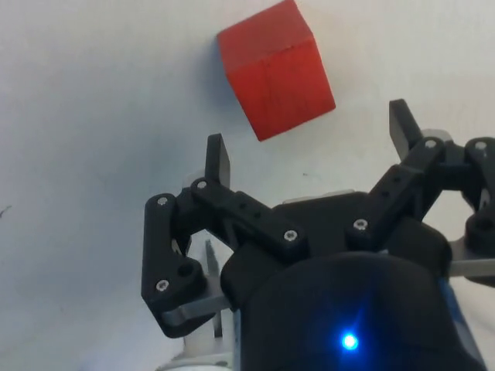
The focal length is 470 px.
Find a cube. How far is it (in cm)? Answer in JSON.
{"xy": [276, 69], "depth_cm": 24.3}
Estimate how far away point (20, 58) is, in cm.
27.5
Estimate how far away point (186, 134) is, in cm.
32.4
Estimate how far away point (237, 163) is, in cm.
34.7
